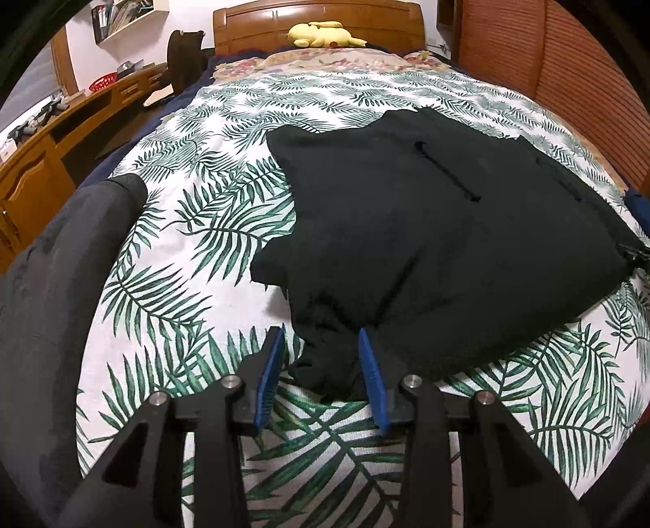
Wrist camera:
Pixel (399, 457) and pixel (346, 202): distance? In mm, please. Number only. 151
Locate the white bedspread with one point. (195, 227)
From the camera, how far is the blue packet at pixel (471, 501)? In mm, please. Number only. Not in the image
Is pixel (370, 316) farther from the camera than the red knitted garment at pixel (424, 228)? Not found
